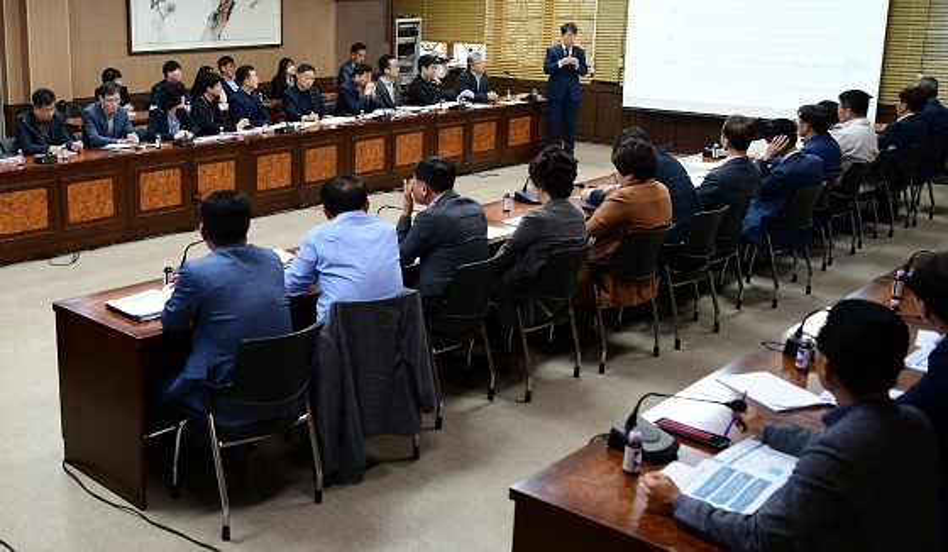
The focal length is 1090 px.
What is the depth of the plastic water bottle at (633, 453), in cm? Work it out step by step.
Edge pixels: (636, 427), (630, 474)
True span across the view ≈ 12.9 cm
Span in pixels = sqrt((636 - 630)^2 + (474 - 427)^2) = 47 px
Distance = focal length * true span / span in pixels = 1090 * 12.9 / 47 = 299.2 cm
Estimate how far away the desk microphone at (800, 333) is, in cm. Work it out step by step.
Edge pixels: (817, 309), (785, 355)
True span across the view ≈ 20.0 cm
Span in pixels = sqrt((817 - 785)^2 + (355 - 309)^2) = 56 px
Distance = focal length * true span / span in pixels = 1090 * 20.0 / 56 = 389.3 cm
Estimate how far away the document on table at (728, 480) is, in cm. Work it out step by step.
Edge pixels: (661, 471), (797, 459)
True span across the view ≈ 35.7 cm
Span in pixels = sqrt((797 - 661)^2 + (471 - 459)^2) = 137 px
Distance = focal length * true span / span in pixels = 1090 * 35.7 / 137 = 284.0 cm
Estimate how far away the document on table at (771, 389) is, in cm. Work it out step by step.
Edge pixels: (717, 380), (825, 404)
True span across the view ≈ 35.9 cm
Span in pixels = sqrt((825 - 717)^2 + (404 - 380)^2) = 111 px
Distance = focal length * true span / span in pixels = 1090 * 35.9 / 111 = 352.5 cm
